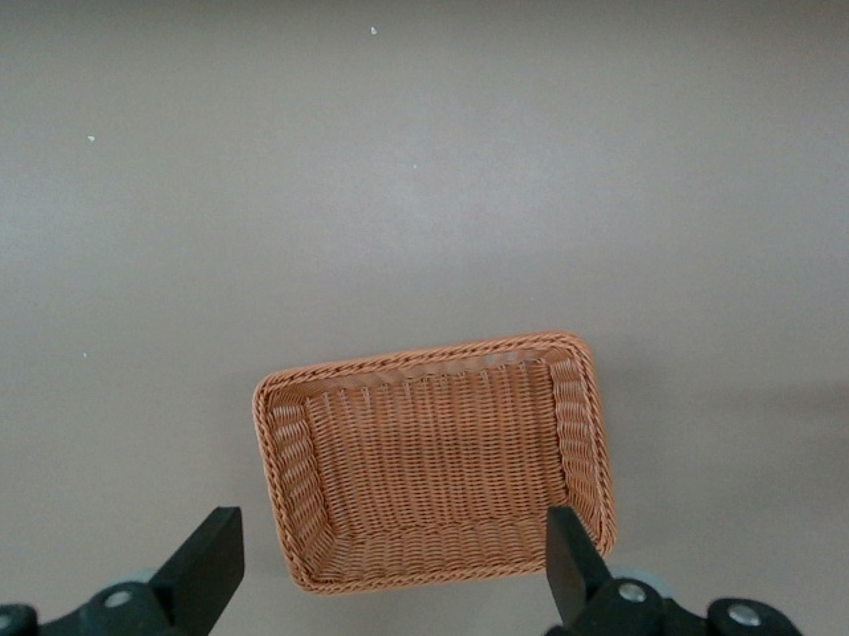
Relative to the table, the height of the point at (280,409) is 4 cm.
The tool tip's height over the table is 40 cm.
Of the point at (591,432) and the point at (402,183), the point at (402,183) is lower.
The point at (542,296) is 0 cm above the table.
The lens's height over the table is 56 cm.
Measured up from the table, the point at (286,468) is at 5 cm.
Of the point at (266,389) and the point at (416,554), the point at (266,389) is higher.
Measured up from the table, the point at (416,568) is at 6 cm.
